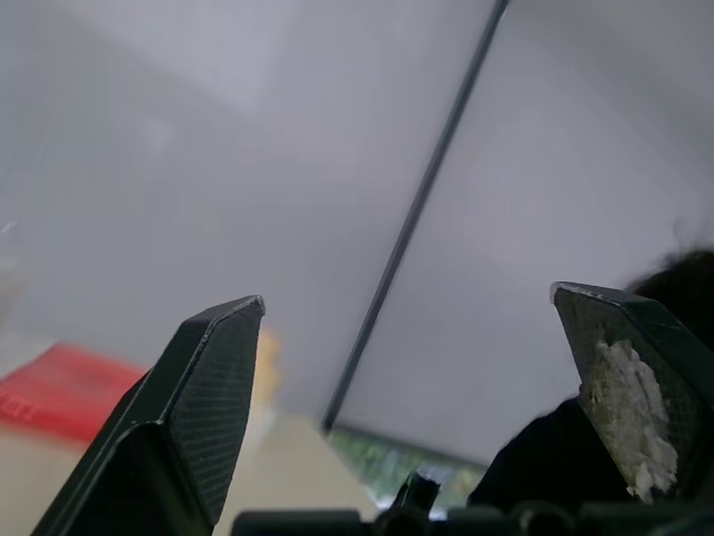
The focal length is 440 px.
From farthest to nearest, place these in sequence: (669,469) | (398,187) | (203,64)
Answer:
(398,187)
(203,64)
(669,469)

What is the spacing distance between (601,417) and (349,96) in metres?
0.848

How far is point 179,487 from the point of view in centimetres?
6.5

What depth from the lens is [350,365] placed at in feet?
3.198

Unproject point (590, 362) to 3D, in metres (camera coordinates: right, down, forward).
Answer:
(0.045, 0.018, 0.085)

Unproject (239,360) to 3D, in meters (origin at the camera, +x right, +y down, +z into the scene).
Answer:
(-0.024, 0.017, 0.086)

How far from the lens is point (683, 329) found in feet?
0.225

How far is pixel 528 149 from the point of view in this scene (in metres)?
1.016

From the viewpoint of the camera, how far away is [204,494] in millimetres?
69

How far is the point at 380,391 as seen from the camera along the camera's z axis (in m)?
1.032

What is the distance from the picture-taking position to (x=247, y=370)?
0.091 meters

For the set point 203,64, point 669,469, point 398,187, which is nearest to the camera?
point 669,469

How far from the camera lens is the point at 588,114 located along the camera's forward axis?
105.3cm

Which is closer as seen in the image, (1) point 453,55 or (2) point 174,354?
(2) point 174,354

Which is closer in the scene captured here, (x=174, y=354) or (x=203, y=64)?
(x=174, y=354)

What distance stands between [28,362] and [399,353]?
0.730 meters

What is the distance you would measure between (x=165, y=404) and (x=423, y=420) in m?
1.134

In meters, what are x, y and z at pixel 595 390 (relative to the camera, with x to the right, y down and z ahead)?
(0.045, 0.023, 0.083)

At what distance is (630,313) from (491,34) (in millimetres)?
1045

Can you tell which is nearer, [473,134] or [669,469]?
[669,469]

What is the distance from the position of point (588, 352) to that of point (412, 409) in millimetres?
1061

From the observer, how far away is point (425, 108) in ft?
3.021
